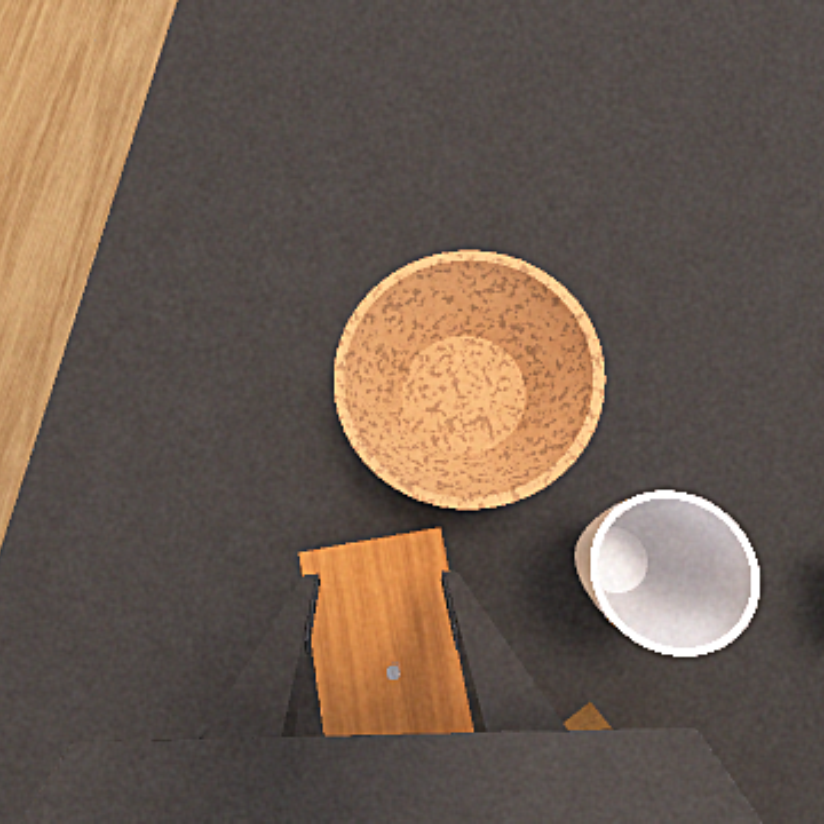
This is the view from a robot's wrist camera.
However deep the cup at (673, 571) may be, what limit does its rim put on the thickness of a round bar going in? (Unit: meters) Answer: 0.041 meters
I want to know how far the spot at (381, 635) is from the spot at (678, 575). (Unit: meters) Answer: 0.110 meters
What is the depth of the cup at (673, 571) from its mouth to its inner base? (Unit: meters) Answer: 0.058 meters
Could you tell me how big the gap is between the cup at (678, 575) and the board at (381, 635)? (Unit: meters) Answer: 0.047 meters
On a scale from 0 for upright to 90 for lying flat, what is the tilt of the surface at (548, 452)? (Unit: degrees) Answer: 30°
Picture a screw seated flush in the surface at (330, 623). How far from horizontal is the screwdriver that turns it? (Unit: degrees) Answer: 90°
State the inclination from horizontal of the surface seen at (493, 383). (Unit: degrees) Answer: 0°
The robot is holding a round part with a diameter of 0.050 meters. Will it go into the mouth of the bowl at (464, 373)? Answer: yes
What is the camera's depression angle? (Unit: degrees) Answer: 77°
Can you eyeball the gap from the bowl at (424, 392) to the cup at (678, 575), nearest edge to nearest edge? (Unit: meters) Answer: 0.018 meters
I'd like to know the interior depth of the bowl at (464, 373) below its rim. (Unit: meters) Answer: 0.032 meters
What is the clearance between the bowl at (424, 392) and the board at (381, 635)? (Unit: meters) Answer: 0.017 meters
